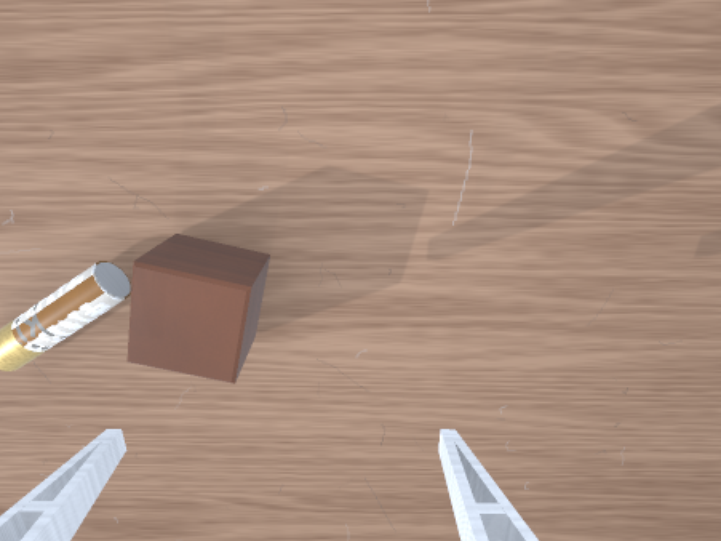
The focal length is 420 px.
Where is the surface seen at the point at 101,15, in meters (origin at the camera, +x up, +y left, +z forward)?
(0.089, 0.091, 0.144)

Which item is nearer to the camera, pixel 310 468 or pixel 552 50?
pixel 552 50

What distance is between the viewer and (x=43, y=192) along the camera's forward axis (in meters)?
0.16

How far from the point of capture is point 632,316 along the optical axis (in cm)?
18.9

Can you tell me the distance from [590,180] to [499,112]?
0.151ft

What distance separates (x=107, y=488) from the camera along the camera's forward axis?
215 millimetres

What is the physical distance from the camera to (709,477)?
0.22 metres

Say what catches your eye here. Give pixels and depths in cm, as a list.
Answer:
- battery (56, 316): 16.1 cm
- cube (195, 306): 13.9 cm

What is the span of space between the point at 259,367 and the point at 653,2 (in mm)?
206

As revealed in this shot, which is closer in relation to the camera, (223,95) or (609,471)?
(223,95)

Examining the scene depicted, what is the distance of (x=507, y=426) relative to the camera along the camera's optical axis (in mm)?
208

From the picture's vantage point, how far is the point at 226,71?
0.496 ft

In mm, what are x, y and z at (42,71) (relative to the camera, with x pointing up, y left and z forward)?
(73, 117, 149)

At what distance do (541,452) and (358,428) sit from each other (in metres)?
0.09

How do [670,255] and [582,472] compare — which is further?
[582,472]

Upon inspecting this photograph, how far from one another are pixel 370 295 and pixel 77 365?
0.14 m

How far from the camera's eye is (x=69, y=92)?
0.15 meters

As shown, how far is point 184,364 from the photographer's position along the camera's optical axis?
0.479 ft
